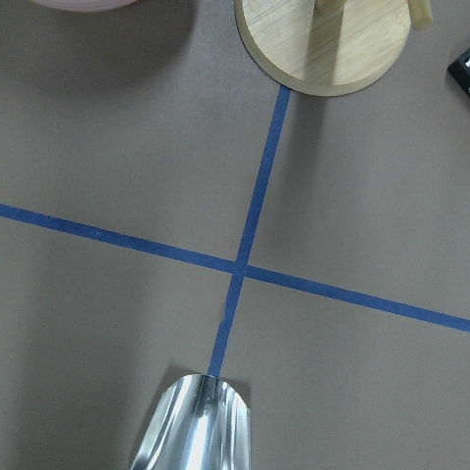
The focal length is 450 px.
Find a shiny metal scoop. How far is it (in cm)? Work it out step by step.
Location: (199, 430)
Edge pixels: (151, 422), (249, 422)
Size in the image = 249 - 151 = 98 px
True size: about 7.6 cm
Distance from the camera = focal length * true size / size in the image = 450 * 7.6 / 98 = 34.9 cm
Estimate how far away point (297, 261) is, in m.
0.377
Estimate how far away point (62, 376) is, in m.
0.359
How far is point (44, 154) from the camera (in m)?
0.364
